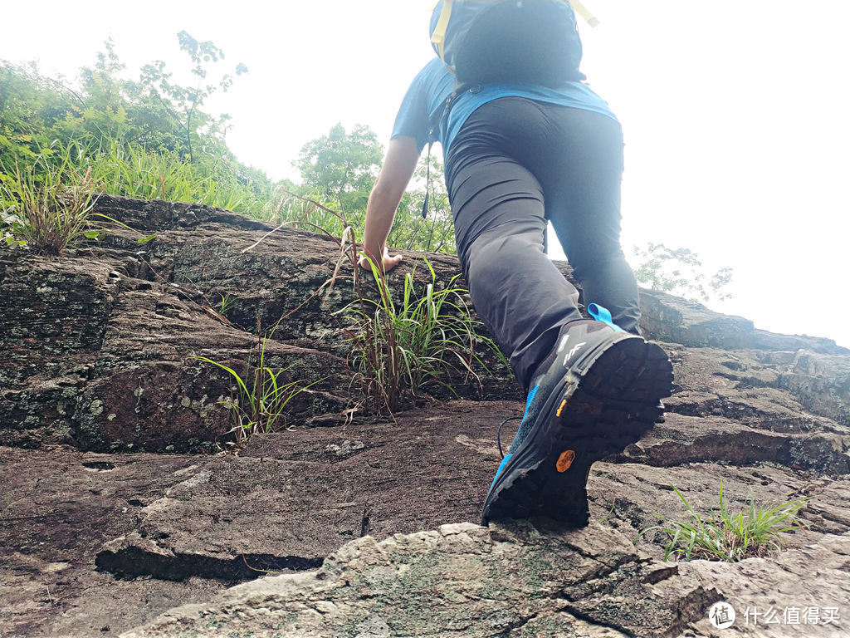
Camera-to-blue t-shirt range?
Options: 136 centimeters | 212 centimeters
136 centimeters
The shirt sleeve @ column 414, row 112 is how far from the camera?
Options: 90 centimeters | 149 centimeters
149 centimeters
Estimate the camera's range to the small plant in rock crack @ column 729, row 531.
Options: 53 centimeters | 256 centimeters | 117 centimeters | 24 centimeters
117 centimeters
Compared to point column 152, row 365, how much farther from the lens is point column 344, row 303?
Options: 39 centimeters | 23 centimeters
39 centimeters
